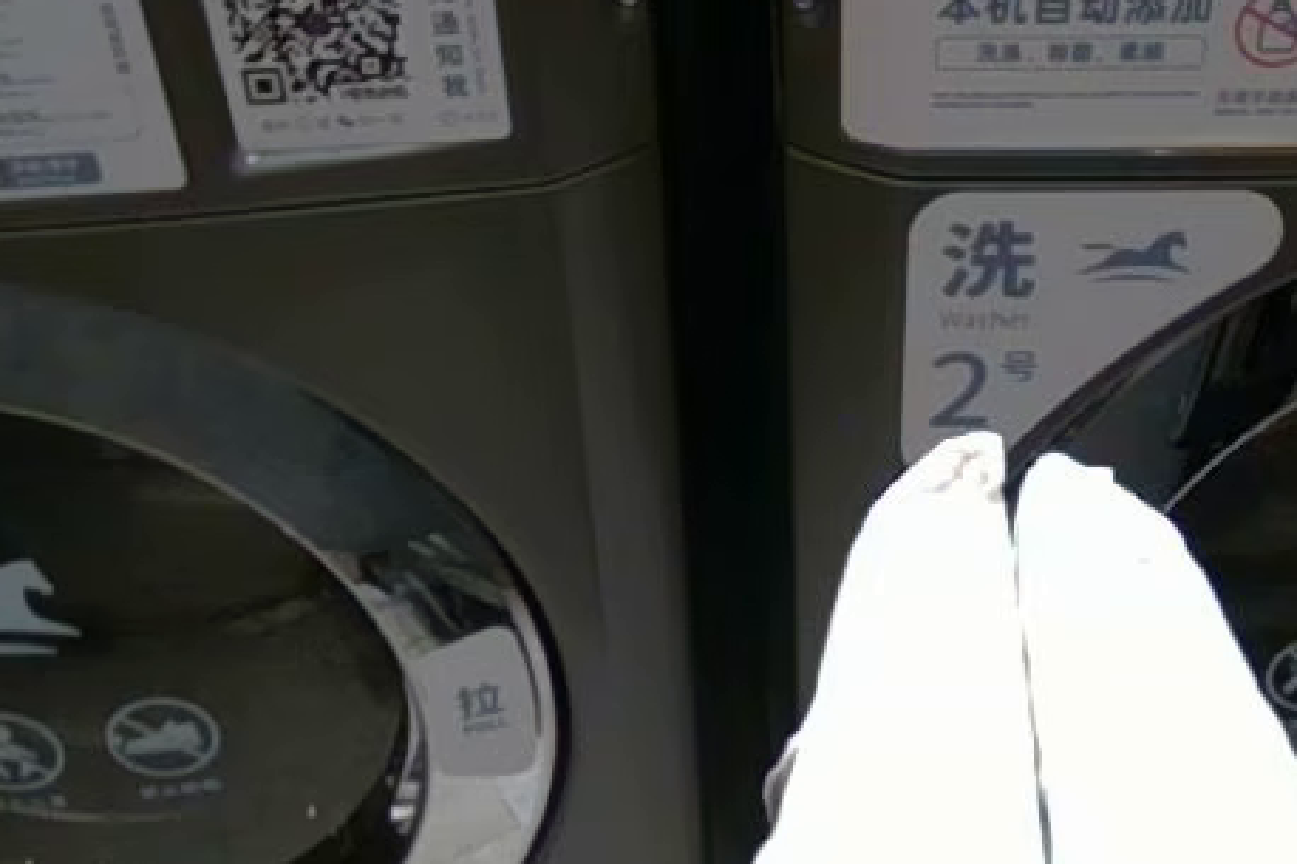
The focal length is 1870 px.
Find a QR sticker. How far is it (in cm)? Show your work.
Position in the image: (352, 12)
Opposite edges: (215, 47), (498, 23)
Apparent span = √((498 - 215)² + (47 - 23)²) = 284 px
Physical span ≈ 10.0 cm
Distance = focal length · physical span / apparent span = 1870 · 10.0 / 284 = 65.8 cm
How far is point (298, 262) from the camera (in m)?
0.735
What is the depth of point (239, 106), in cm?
68.3
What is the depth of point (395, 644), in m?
0.898
